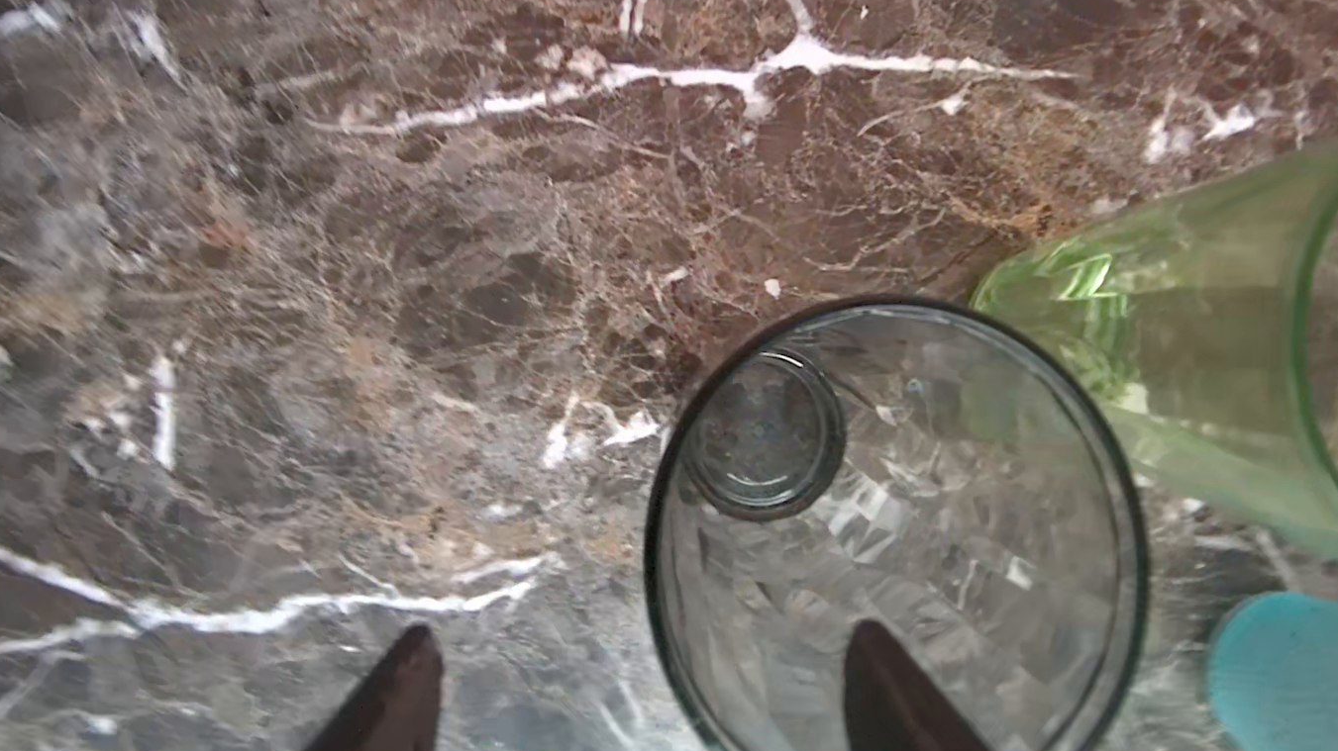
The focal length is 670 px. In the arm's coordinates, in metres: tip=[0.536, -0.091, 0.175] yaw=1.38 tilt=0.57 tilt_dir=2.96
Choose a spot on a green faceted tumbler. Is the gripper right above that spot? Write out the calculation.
Green faceted tumbler: pixel (1286, 378)
Where the gripper would land: (630, 612)
Error right in the picture ~ 0.112 m
Error up in the picture ~ 0.036 m
Picture right, in the arm's axes = (cos(yaw), sin(yaw)) = (cos(1.38), sin(1.38)) = (0.190, 0.982)
Picture up, in the arm's axes = (-sin(yaw), cos(yaw)) = (-0.982, 0.190)
Move = error right * picture right + error up * picture up = 0.112 * (0.190, 0.982) + 0.036 * (-0.982, 0.190) = (-0.014, 0.117) m
Target = tip + move = (0.536, -0.091) + (-0.014, 0.117) = (0.522, 0.026) m
Distance to move = sqrt((-0.014)**2 + 0.117**2) = 0.118 m
Lined up (within 0.02 m)? 0.118 >= 0.02, so no
